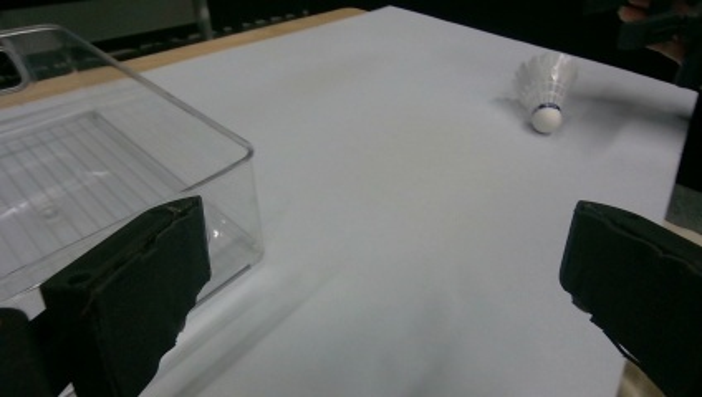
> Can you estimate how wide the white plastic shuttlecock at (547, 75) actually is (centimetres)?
5.3cm
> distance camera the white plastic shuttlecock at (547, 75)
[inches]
14.3in
